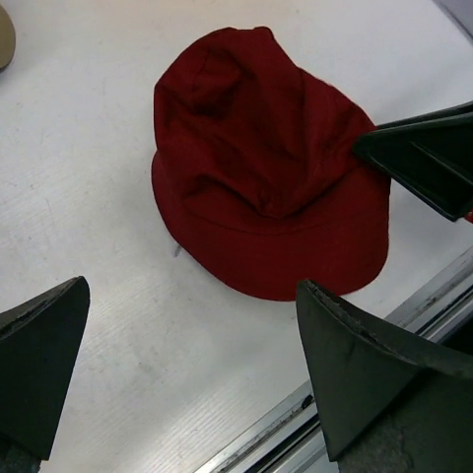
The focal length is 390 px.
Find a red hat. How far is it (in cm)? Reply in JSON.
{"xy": [268, 187], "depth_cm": 30.1}
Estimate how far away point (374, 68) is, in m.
0.476
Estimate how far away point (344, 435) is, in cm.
9.7
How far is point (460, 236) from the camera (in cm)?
43.5
